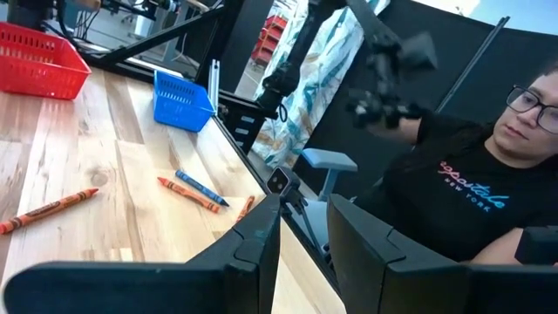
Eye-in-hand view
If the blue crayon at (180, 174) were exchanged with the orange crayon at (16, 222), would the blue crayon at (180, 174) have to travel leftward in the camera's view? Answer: Yes.
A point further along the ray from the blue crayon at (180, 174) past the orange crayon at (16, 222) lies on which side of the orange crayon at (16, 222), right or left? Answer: Left.
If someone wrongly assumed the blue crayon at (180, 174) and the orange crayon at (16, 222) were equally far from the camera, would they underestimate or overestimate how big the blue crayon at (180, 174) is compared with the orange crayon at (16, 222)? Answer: Underestimate.
